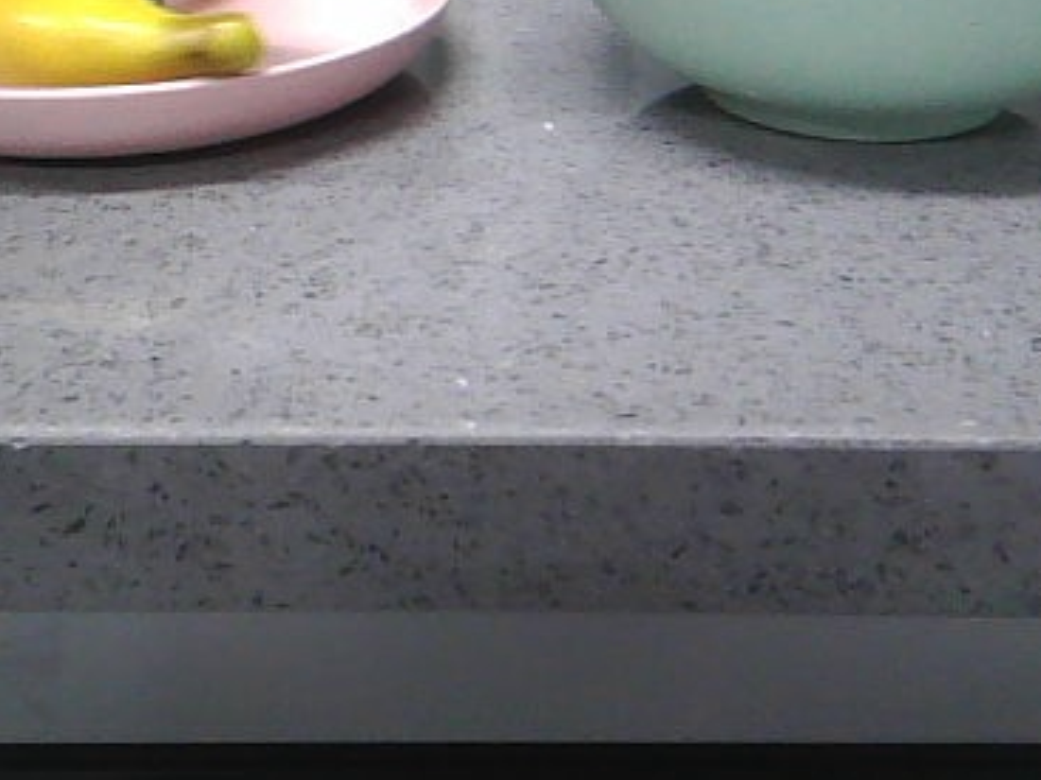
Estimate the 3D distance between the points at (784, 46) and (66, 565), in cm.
19.6
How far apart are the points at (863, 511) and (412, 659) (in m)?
0.101
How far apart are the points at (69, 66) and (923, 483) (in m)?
0.218
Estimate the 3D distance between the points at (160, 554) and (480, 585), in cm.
6.0
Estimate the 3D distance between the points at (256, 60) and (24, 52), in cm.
5.8
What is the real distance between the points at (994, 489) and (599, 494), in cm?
7.1
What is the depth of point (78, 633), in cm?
29.2
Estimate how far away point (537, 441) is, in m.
0.251
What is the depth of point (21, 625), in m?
0.290
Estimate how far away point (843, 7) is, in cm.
31.7
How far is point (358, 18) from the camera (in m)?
0.471
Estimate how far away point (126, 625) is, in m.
0.291
